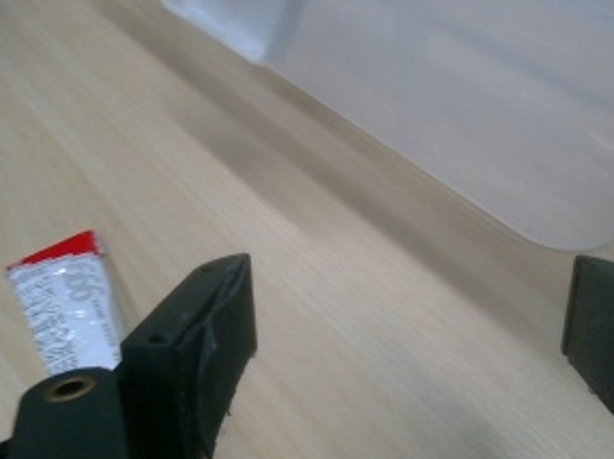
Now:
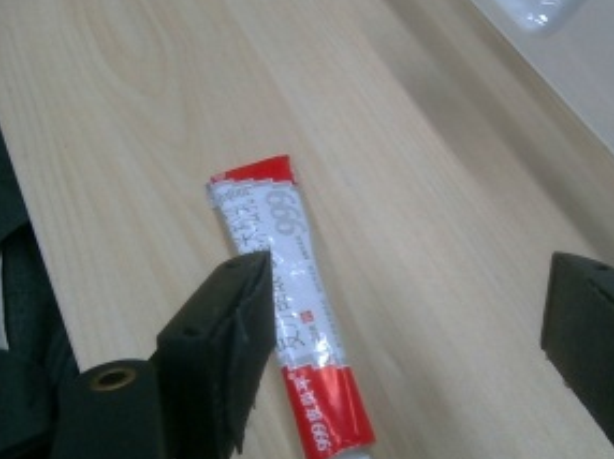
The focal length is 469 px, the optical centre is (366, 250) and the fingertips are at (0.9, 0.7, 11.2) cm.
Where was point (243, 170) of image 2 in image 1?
[42, 253]
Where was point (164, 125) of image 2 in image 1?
out of view
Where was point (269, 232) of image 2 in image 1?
[62, 302]
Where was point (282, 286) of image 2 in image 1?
[72, 349]
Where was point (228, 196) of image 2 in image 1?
[22, 279]
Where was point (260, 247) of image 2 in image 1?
[50, 318]
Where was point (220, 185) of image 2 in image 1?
[14, 271]
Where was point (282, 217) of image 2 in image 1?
[78, 286]
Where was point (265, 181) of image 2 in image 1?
[63, 257]
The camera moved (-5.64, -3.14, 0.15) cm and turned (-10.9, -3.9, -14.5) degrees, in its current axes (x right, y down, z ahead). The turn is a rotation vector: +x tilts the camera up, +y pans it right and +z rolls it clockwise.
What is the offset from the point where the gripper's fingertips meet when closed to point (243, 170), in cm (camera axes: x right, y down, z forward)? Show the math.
In image 1: (42, 253)
Lens distortion: small
Corrected for the turn = (42, 253) rotated by (10.9, 3.9, 14.5) degrees = (98, 88)
Disparity in x = 98 - 243 = -145 px
Pixels from centre = 98 - 366 = -268 px
Depth = (focal length * move right - pixels from centre * move ahead) / disparity = (469 * (-5.64) - (-268) * 0.15) / (-145) = (-2645.16 - (-40.2)) / (-145) = -2604.96 / (-145) = 18.0 cm
Right of the camera = (x - centre x) * depth / focal length = (243 - 366) * 18.0 / 469 = -4.7 cm
Down from the camera = (y - centre y) * depth / focal length = (170 - 250) * 18.0 / 469 = -3.1 cm
Offset = (right, down, depth) - fingertips = (-4.7, -3.1, 18.0) - (0.9, 0.7, 11.2) = (-5.6, -3.8, 6.8) cm
Is that point where the fingertips would close? no
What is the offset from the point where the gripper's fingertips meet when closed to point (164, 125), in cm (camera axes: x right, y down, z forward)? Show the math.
In image 1: out of view, so can't triangulate
Estimated depth ≈ 19.4 cm
Right of the camera = (x - centre x) * depth / focal length = (164 - 366) * 19.4 / 469 = -8.4 cm
Down from the camera = (y - centre y) * depth / focal length = (125 - 250) * 19.4 / 469 = -5.2 cm
Offset = (right, down, depth) - fingertips = (-8.4, -5.2, 19.4) - (0.9, 0.7, 11.2) = (-9.3, -5.9, 8.2) cm
Is that point where the fingertips would close? no
